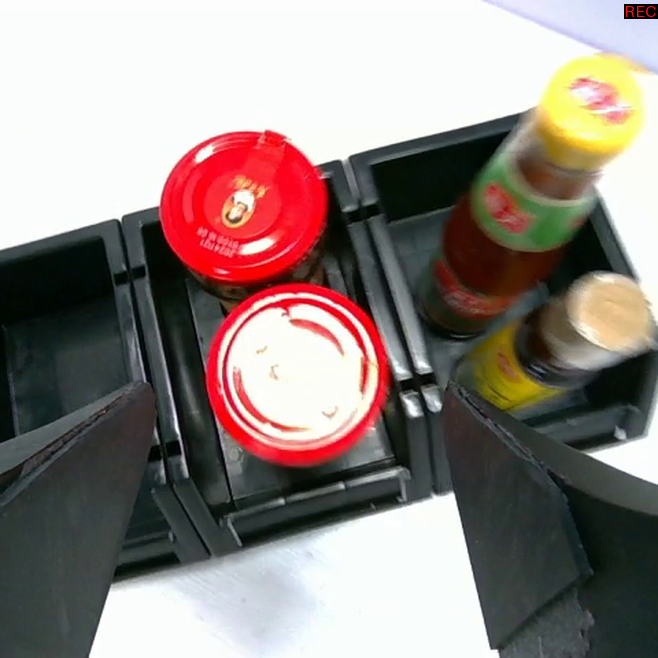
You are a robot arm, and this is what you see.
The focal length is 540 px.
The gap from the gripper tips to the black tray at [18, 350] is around 27 centimetres.
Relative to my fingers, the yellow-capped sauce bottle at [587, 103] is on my right.
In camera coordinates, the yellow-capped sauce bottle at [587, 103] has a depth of 15 centimetres.
